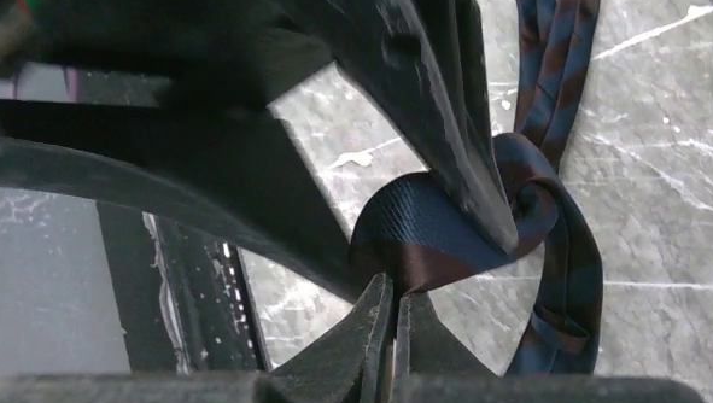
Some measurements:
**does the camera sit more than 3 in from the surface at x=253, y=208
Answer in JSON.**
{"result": true}

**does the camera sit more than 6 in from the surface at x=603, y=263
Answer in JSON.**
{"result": true}

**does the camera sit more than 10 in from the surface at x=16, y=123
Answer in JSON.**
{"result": false}

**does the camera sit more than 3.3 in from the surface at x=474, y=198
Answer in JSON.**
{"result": true}

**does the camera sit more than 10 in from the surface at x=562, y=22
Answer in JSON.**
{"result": true}

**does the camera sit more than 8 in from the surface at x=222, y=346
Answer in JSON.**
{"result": true}

